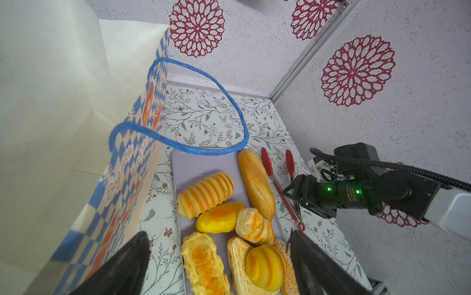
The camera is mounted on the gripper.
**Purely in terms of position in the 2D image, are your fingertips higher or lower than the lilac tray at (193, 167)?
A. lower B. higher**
A. lower

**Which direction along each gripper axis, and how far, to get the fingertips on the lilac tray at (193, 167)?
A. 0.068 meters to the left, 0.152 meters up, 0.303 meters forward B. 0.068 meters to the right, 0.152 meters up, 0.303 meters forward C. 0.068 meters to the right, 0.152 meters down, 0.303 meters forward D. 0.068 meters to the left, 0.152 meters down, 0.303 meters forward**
D. 0.068 meters to the left, 0.152 meters down, 0.303 meters forward

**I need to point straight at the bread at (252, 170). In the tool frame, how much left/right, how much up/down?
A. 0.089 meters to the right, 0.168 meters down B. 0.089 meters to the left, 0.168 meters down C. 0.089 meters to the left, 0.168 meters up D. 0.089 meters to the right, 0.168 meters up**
A. 0.089 meters to the right, 0.168 meters down

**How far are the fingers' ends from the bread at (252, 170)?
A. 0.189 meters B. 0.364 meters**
B. 0.364 meters

